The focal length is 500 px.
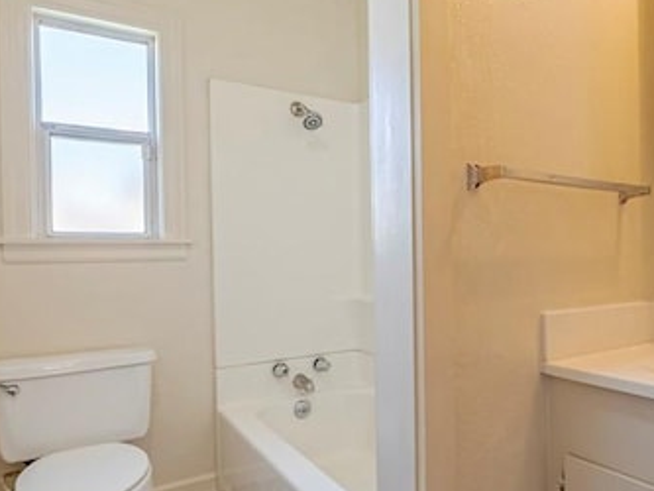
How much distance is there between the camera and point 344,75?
268 centimetres

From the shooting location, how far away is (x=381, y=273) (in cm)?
100

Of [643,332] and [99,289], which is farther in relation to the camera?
[99,289]

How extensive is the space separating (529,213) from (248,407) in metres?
1.69

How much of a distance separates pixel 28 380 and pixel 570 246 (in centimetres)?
182

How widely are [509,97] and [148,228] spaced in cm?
174

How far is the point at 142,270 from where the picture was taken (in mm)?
2250

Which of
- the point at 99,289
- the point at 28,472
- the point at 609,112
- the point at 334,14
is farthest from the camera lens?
the point at 334,14

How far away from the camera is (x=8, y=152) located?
2077 mm

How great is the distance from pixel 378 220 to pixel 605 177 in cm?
61

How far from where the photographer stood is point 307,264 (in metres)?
2.52

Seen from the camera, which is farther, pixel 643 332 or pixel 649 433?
pixel 643 332

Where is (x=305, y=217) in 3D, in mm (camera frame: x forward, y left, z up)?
(2523, 81, 135)

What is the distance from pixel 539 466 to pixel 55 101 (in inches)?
86.3

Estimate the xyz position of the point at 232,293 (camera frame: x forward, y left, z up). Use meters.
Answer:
(2.38, 0.41, -0.23)

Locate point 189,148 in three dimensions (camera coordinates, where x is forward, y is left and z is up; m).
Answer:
(2.34, 0.57, 0.42)

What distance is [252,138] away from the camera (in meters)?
2.43

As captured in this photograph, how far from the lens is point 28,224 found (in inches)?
82.2

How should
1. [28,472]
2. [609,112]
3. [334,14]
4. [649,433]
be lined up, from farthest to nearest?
[334,14] → [28,472] → [609,112] → [649,433]

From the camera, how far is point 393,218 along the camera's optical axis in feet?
3.19

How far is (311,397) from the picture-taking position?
2.43 meters

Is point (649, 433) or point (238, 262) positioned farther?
point (238, 262)

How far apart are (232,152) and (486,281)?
1.67 m
